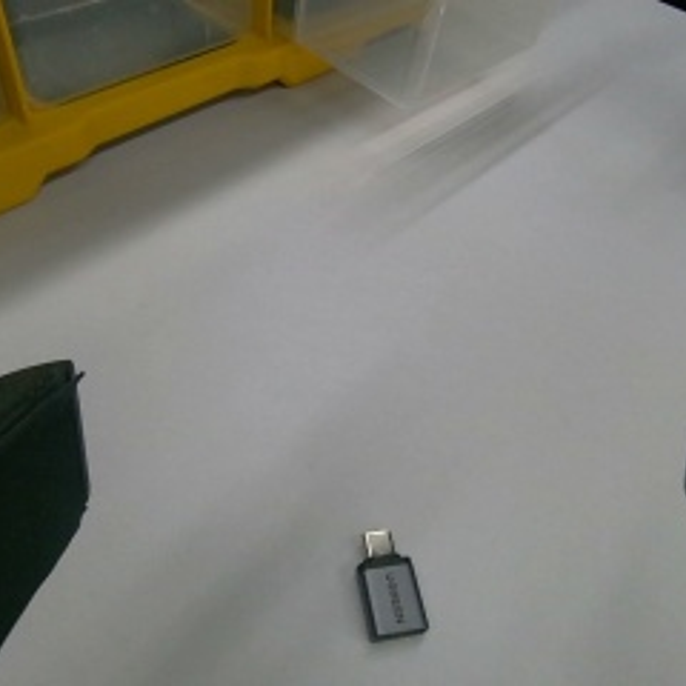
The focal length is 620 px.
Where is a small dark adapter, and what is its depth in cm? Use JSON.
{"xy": [390, 590], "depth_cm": 15.7}
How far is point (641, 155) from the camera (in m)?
0.313
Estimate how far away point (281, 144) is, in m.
0.280
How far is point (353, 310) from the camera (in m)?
0.223
